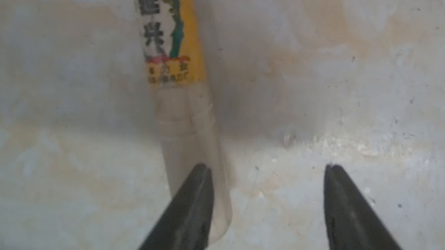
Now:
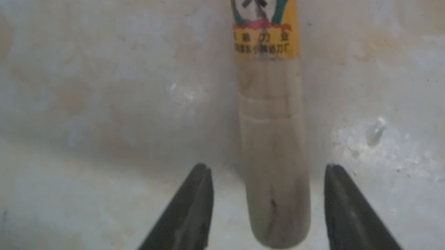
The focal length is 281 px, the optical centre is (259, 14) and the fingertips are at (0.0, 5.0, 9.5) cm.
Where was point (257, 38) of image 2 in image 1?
[159, 70]
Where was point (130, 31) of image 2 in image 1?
[67, 71]
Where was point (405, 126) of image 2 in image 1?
[314, 128]
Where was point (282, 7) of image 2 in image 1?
[179, 42]
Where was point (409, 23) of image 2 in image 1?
[305, 39]
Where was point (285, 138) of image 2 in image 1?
[193, 151]
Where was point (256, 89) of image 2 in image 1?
[164, 113]
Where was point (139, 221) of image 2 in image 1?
[93, 235]
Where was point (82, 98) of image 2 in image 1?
[32, 133]
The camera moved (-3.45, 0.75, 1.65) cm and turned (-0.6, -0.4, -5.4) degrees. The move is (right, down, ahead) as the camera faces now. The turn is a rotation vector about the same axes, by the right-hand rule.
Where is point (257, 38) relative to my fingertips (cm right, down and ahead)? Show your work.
In image 1: (159, 70)
Lens distortion: small
Without the rotation = (159, 70) rotated by (0.6, 0.4, 5.4) degrees = (157, 57)
Shift in x = 157 - 257 = -100 px
Pixels from centre = 157 - 259 = -102 px
Depth = (focal length · move right - pixels from centre · move ahead) / shift = (281 · (-3.45) - (-102) · 1.65) / (-100) = (-969.45 - (-168.3)) / (-100) = -801.15 / (-100) = 8.0 cm
Right of the camera = (x - centre x) · depth / focal length = (257 - 259) · 8.0 / 281 = -0.1 cm
Down from the camera = (y - centre y) · depth / focal length = (38 - 14) · 8.0 / 281 = 0.7 cm
From the fingertips = (right, down, depth) - fingertips = (-0.1, 0.7, 8.0) - (0.0, 5.0, 9.5) = (-0.1, -4.3, -1.5) cm
Is that point where the fingertips would close? no
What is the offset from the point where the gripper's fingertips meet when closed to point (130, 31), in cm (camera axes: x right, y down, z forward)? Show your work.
In image 1: (67, 71)
Lens distortion: small
Without the rotation = (67, 71) rotated by (0.6, 0.4, 5.4) degrees = (66, 50)
Shift in x = 66 - 130 = -64 px
Pixels from centre = 66 - 259 = -193 px
Depth = (focal length · move right - pixels from centre · move ahead) / shift = (281 · (-3.45) - (-193) · 1.65) / (-64) = (-969.45 - (-318.45)) / (-64) = -651 / (-64) = 10.2 cm
Right of the camera = (x - centre x) · depth / focal length = (130 - 259) · 10.2 / 281 = -4.7 cm
Down from the camera = (y - centre y) · depth / focal length = (31 - 14) · 10.2 / 281 = 0.6 cm
From the fingertips = (right, down, depth) - fingertips = (-4.7, 0.6, 10.2) - (0.0, 5.0, 9.5) = (-4.7, -4.4, 0.7) cm
Is that point where the fingertips would close? no
